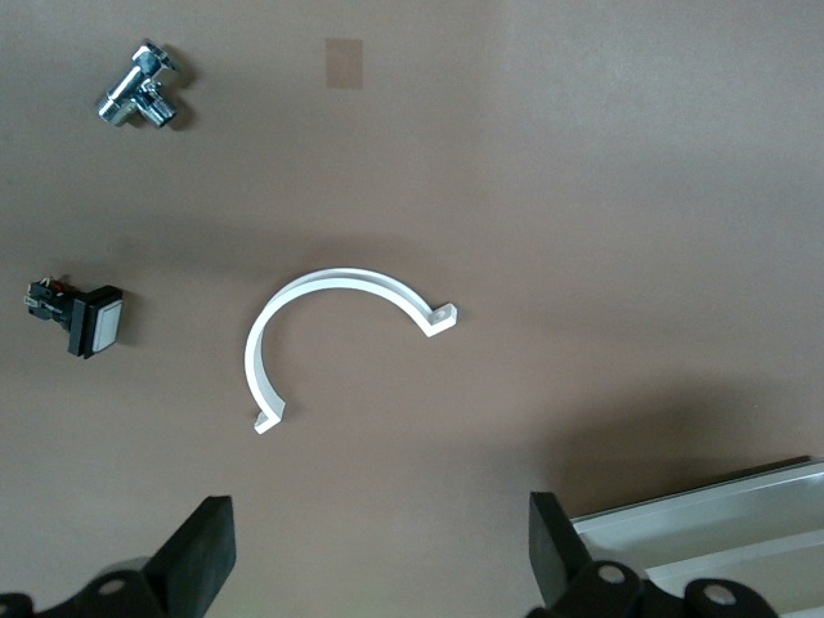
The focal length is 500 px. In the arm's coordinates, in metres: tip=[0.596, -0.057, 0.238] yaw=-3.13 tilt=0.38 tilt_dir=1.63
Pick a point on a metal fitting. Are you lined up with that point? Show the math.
Metal fitting: at (135, 93)
Going straight down, the gripper lands at: (395, 252)
Gap right in the image ≈ -0.161 m
Gap up in the image ≈ 0.117 m
Image right, in the arm's axes = (cos(yaw), sin(yaw)) = (cos(-3.13), sin(-3.13)) = (-1.000, -0.012)
Image up, in the arm's axes = (-sin(yaw), cos(yaw)) = (0.012, -1.000)
Move = gap right × image right + gap up × image up = -0.161 × (-1.000, -0.012) + 0.117 × (0.012, -1.000) = (0.162, -0.115) m
Target = tip + move = (0.596, -0.057) + (0.162, -0.115) = (0.758, -0.172) m
Distance to move = √(0.162² + (-0.115)²) = 0.199 m
Lined up (within 0.02 m)? 0.199 ≥ 0.02, so no
